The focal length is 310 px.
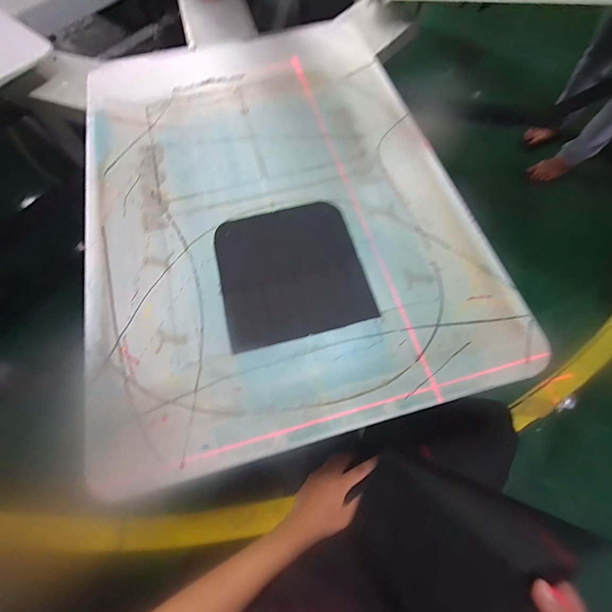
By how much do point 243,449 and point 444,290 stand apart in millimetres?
343

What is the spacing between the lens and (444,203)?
50.9cm

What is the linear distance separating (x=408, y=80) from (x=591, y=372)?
1.983m

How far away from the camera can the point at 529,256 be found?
1.924 metres

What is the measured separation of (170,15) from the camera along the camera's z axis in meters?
0.967

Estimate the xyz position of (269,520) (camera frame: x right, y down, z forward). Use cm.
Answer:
(-5.5, 32.1, 47.1)

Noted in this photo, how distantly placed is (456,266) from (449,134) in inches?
77.89

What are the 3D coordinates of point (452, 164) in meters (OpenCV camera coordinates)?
(0.968, -0.933, 2.072)

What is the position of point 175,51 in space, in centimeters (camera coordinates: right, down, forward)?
(-27.9, -54.3, 67.1)

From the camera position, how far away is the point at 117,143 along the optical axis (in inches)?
22.79

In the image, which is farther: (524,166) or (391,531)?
(524,166)

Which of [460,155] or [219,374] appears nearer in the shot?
[219,374]

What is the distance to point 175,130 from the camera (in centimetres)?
59.4

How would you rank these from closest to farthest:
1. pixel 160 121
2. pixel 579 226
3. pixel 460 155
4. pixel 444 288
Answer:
pixel 444 288, pixel 160 121, pixel 579 226, pixel 460 155

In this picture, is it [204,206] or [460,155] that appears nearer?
[204,206]

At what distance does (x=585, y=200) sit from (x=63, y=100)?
91.67 inches

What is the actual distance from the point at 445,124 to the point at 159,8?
5.554 feet

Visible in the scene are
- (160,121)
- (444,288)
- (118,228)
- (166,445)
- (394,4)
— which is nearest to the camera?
(166,445)

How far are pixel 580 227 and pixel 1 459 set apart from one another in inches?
130.34

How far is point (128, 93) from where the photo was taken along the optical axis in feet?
1.989

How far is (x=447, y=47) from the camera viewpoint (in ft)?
5.702

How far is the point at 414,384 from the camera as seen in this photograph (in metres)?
0.399

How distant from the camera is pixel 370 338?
42.5cm
